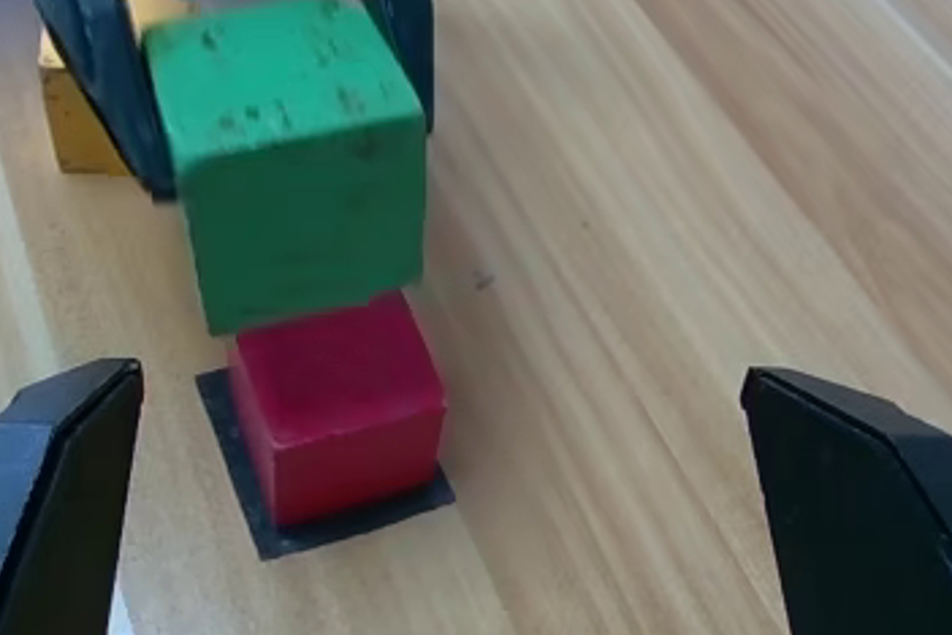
required jaw opening for the green block at (x=296, y=156) - 4.1 cm.
deeper of the green block at (x=296, y=156) and the red block at (x=340, y=405) - The red block.
